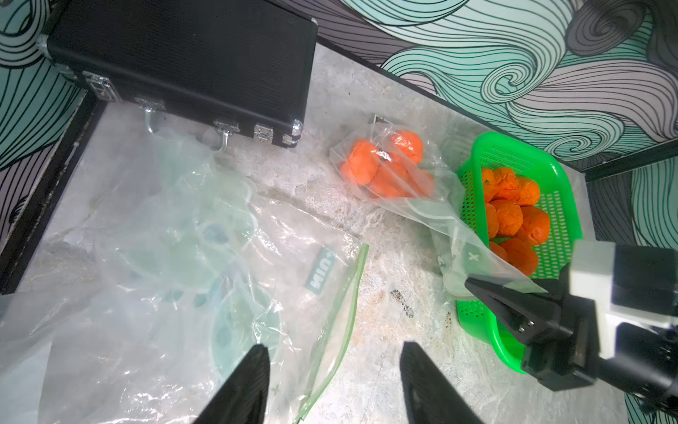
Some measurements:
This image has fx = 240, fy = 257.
the zip-top bag at (385, 172) fingertip range (mm) = 329
